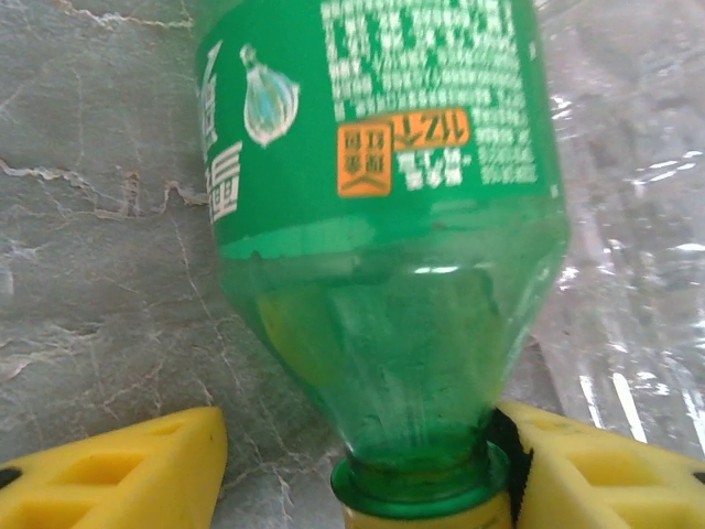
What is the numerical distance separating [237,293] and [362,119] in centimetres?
3.2

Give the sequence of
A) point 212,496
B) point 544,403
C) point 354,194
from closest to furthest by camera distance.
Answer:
point 354,194
point 212,496
point 544,403

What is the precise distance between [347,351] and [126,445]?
43 mm

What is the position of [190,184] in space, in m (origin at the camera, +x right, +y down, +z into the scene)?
(-0.036, -0.018, 0.098)

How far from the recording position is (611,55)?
16.3 centimetres

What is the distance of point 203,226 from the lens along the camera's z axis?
9.9 cm

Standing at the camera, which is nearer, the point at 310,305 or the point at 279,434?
the point at 310,305

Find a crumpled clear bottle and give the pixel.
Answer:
(629, 220)

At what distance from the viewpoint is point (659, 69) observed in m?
0.17

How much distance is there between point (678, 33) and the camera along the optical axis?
0.18 metres

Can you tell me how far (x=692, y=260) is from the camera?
170 millimetres

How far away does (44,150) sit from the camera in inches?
3.46

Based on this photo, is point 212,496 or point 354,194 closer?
point 354,194

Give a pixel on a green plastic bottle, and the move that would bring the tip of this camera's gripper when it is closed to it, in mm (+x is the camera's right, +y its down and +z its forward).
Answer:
[373, 220], offset (2, -40, -39)

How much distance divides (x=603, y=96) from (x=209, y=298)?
156mm

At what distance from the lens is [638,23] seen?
171mm

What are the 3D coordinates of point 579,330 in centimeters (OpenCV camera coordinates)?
(7.7, 2.1, 14.2)

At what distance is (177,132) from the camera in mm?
99
